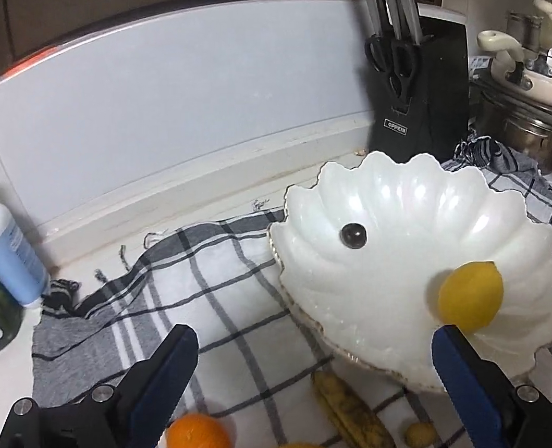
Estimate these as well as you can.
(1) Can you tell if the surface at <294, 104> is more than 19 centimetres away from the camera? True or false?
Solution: True
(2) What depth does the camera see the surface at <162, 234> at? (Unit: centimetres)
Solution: Around 37.6 centimetres
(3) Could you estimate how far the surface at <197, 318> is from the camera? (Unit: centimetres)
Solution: Around 29.1 centimetres
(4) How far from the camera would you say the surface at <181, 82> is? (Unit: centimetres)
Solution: Around 34.0 centimetres
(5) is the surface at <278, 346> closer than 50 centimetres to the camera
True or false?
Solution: True
